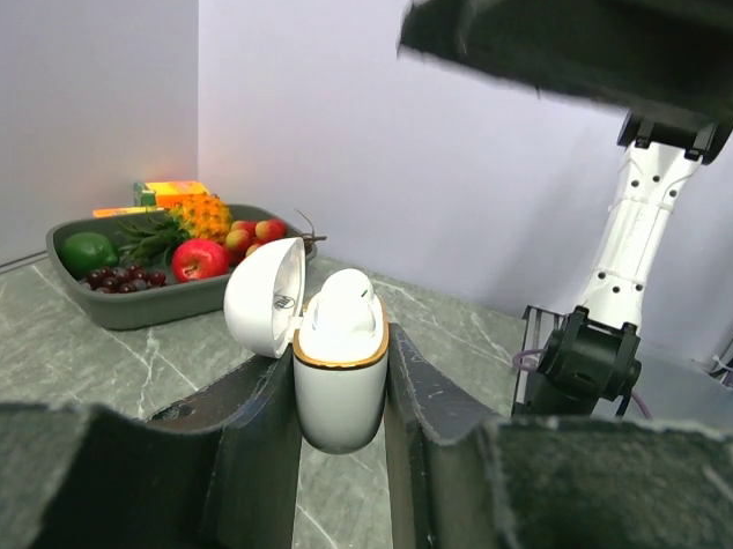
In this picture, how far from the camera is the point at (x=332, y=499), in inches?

15.9in

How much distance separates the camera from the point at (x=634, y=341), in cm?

42.6cm

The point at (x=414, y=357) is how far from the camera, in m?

0.109m

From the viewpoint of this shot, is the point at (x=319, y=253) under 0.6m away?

no

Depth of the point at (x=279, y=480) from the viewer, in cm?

9.7cm

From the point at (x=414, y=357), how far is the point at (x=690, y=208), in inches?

28.2in

